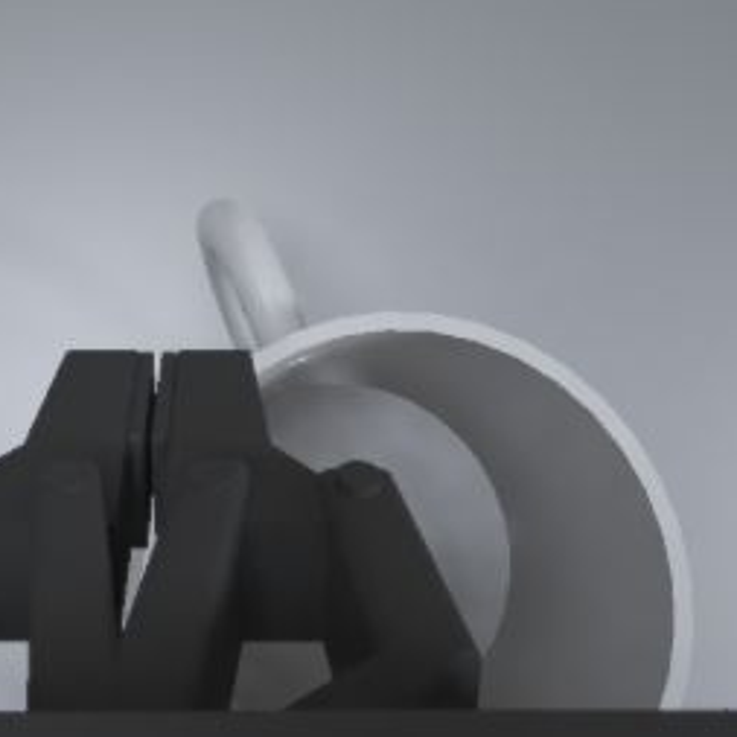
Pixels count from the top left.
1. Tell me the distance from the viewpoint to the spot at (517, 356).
About 7.8 in
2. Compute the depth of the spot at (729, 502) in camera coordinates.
About 12.3 in
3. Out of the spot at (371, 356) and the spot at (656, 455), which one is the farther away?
The spot at (656, 455)
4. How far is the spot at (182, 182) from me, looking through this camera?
About 11.9 in
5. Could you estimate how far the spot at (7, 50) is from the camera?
About 11.8 in
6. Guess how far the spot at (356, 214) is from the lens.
About 12.1 in
